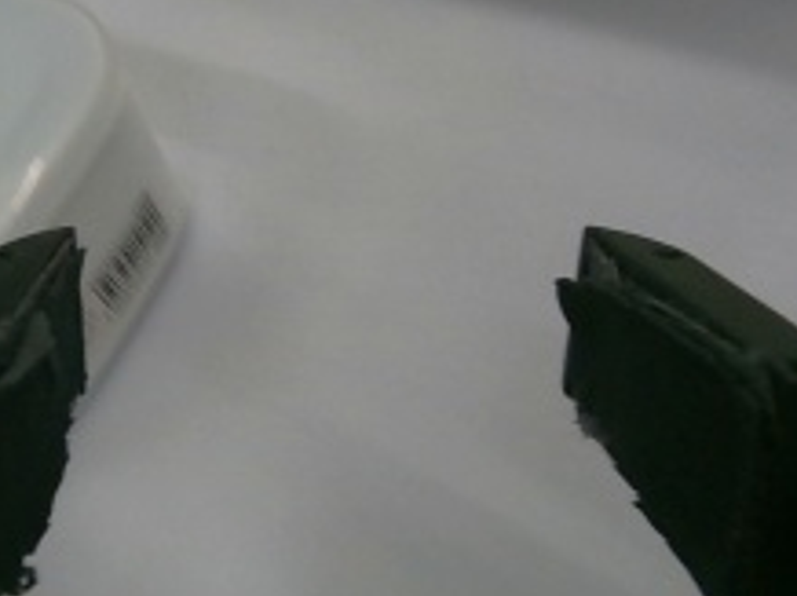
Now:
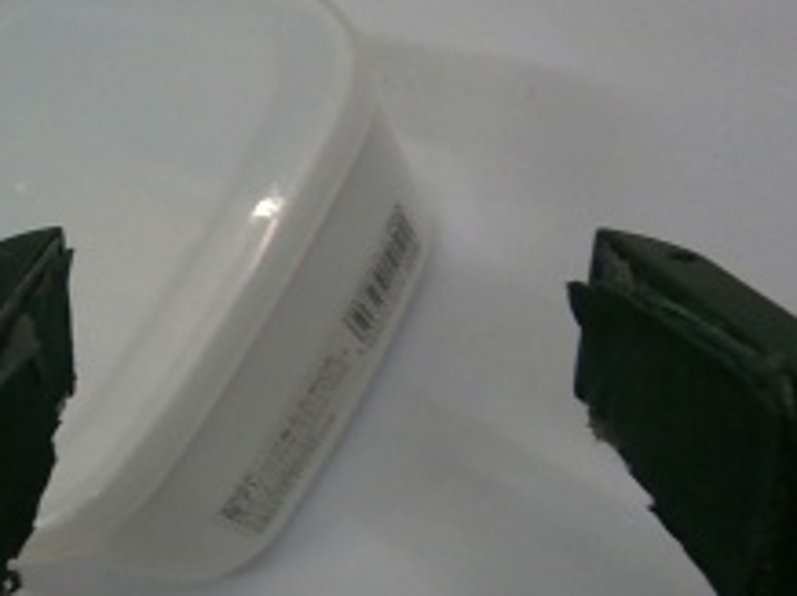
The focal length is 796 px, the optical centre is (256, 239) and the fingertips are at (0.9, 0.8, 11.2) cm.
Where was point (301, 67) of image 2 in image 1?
[62, 66]
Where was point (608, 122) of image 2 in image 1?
[347, 142]
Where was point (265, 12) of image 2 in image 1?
[37, 16]
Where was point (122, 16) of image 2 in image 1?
out of view
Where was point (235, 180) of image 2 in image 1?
out of view
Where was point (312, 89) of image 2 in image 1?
[68, 85]
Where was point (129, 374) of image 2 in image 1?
out of view
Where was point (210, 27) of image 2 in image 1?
out of view
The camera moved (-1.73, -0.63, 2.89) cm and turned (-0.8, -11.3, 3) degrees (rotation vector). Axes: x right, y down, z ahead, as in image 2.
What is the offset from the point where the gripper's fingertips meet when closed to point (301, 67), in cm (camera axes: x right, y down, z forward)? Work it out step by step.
Same point in image 1: (62, 66)
Lens distortion: small
Corrected for the turn = (62, 66) rotated by (0.8, 11.3, -3) degrees = (214, 66)
Shift in x = 214 - 301 = -87 px
Pixels from centre = 214 - 256 = -42 px
Depth = (focal length * move right - pixels from centre * move ahead) / shift = (796 * (-1.73) - (-42) * 2.89) / (-87) = (-1377.08 - (-121.38)) / (-87) = -1255.7 / (-87) = 14.4 cm
Right of the camera = (x - centre x) * depth / focal length = (301 - 256) * 14.4 / 796 = 0.8 cm
Down from the camera = (y - centre y) * depth / focal length = (67 - 239) * 14.4 / 796 = -3.1 cm
From the fingertips = (right, down, depth) - fingertips = (0.8, -3.1, 14.4) - (0.9, 0.8, 11.2) = (-0.1, -3.9, 3.2) cm
Between the fingers? no
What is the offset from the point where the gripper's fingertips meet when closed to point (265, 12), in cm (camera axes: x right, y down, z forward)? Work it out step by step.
Same point in image 1: (37, 16)
Lens distortion: small
Corrected for the turn = (37, 16) rotated by (0.8, 11.3, -3) degrees = (187, 19)
Shift in x = 187 - 265 = -78 px
Pixels from centre = 187 - 256 = -69 px
Depth = (focal length * move right - pixels from centre * move ahead) / shift = (796 * (-1.73) - (-69) * 2.89) / (-78) = (-1377.08 - (-199.41)) / (-78) = -1177.67 / (-78) = 15.1 cm
Right of the camera = (x - centre x) * depth / focal length = (265 - 256) * 15.1 / 796 = 0.2 cm
Down from the camera = (y - centre y) * depth / focal length = (12 - 239) * 15.1 / 796 = -4.3 cm
From the fingertips = (right, down, depth) - fingertips = (0.2, -4.3, 15.1) - (0.9, 0.8, 11.2) = (-0.7, -5.1, 3.9) cm
Between the fingers? no
